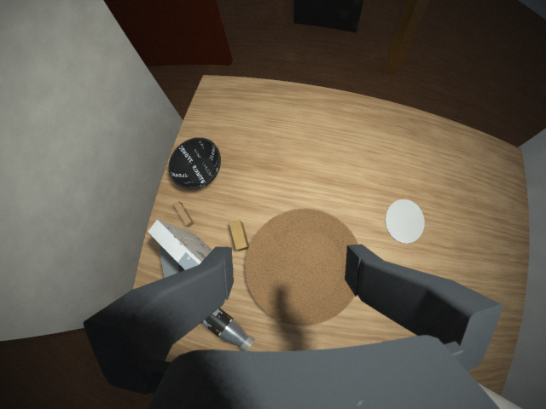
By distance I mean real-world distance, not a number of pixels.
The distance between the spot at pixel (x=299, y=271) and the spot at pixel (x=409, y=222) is 235 millimetres.
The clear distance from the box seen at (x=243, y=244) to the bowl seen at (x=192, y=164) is 82 millimetres.
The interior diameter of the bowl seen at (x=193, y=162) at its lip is 100 millimetres.
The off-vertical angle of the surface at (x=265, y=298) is 62 degrees.
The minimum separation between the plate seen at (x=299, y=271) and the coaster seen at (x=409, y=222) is 73 millimetres.
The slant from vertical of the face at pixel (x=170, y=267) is 90 degrees.
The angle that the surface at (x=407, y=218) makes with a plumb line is 90 degrees.
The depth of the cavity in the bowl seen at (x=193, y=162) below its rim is 42 millimetres.
